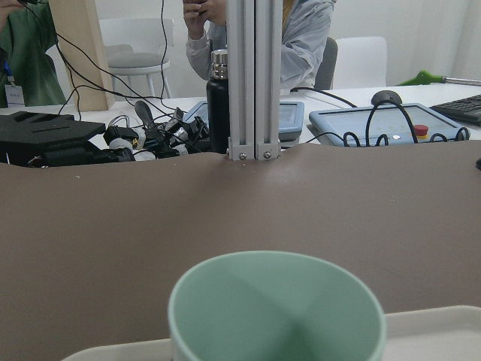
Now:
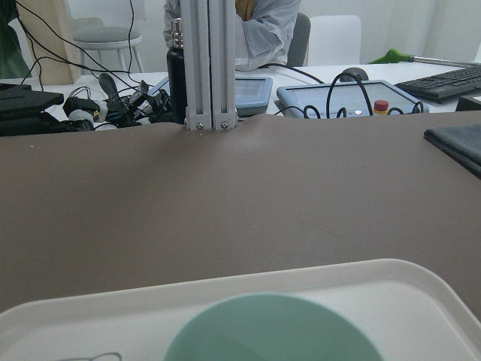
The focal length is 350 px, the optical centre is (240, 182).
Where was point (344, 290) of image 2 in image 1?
[418, 341]
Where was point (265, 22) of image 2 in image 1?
[295, 47]
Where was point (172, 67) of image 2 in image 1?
[212, 97]
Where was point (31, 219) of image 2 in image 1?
[84, 254]
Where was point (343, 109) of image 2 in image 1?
[384, 136]
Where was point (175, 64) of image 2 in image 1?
[215, 94]
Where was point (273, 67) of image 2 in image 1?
[303, 90]
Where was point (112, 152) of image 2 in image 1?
[157, 183]
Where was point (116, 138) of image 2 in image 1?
[159, 169]
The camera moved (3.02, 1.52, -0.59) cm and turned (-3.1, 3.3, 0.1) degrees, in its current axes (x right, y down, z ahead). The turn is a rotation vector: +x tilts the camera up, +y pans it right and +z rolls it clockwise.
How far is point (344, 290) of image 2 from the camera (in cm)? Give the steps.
In image 1: (418, 341)
Lens distortion: small
With the camera's turn undone = (418, 341) rotated by (3.1, -3.3, -0.1) degrees = (390, 315)
Disparity in x = 390 − 344 = 46 px
Pixels from centre = 390 − 240 = 150 px
Depth = (focal length × move right − pixels from centre × move ahead) ÷ disparity = (350 × 3.02 − 150 × (-0.59)) ÷ 46 = (1057 − (-88.5)) ÷ 46 = 1145.5 ÷ 46 = 24.9 cm
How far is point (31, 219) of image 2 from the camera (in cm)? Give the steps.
In image 1: (84, 254)
Lens distortion: small
With the camera's turn undone = (84, 254) rotated by (3.1, -3.3, -0.1) degrees = (61, 236)
Disparity in x = 61 − 31 = 30 px
Pixels from centre = 61 − 240 = -179 px
Depth = (focal length × move right − pixels from centre × move ahead) ÷ disparity = (350 × 3.02 − (-179) × (-0.59)) ÷ 30 = (1057 − 105.61) ÷ 30 = 951.39 ÷ 30 = 31.7 cm
